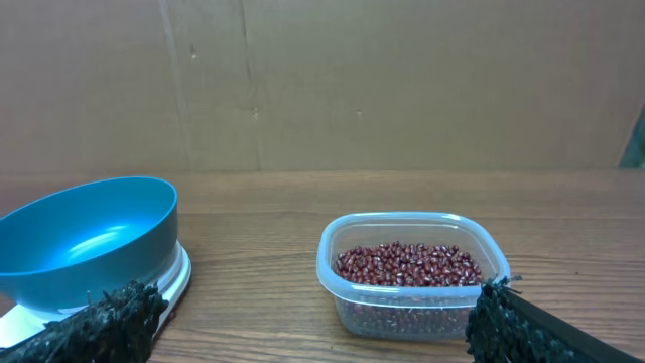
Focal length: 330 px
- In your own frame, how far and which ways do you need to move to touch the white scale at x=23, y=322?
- left: 28 centimetres, down: 17 centimetres and forward: 15 centimetres
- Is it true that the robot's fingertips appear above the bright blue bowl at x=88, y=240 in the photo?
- no
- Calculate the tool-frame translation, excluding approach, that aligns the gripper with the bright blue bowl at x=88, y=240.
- left: 27 centimetres and down: 15 centimetres
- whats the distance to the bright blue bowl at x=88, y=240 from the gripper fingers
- approx. 38 centimetres
